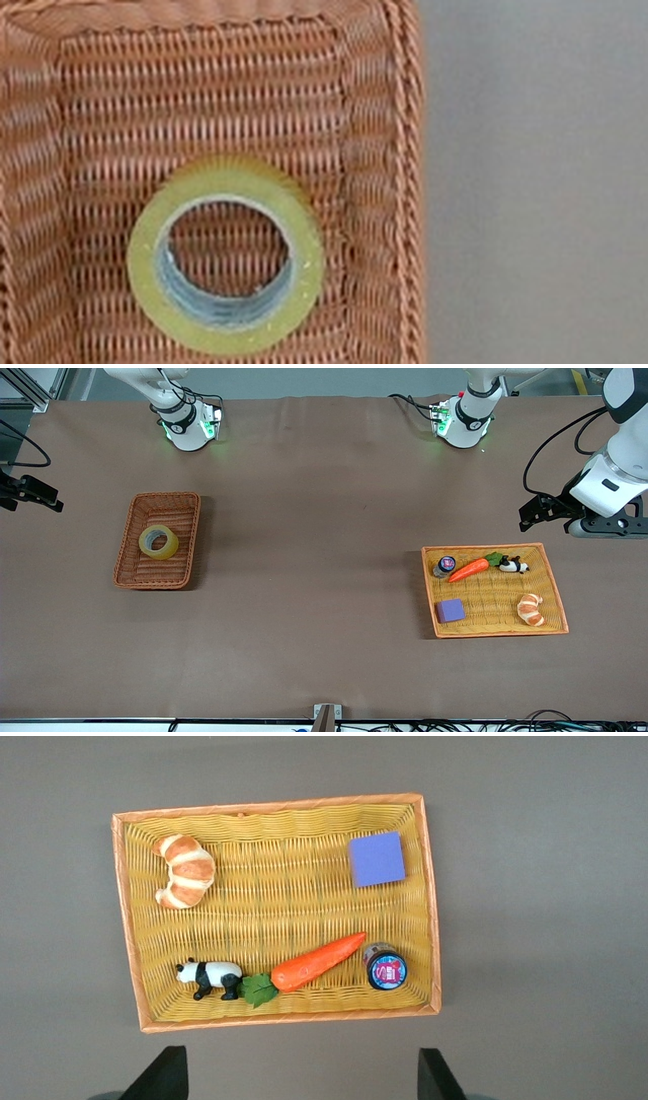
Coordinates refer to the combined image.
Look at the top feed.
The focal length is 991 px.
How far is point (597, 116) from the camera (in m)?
0.601
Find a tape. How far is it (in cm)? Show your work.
Location: (225, 339)
Edge pixels: (166, 334), (288, 182)
Apparent size = √((288 − 166)² + (334 − 182)²) = 195 px
True size ≈ 11.4 cm
Distance from the camera = focal length × true size / apparent size = 991 × 11.4 / 195 = 57.9 cm
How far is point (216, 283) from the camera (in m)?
0.613
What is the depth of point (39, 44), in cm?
57.1
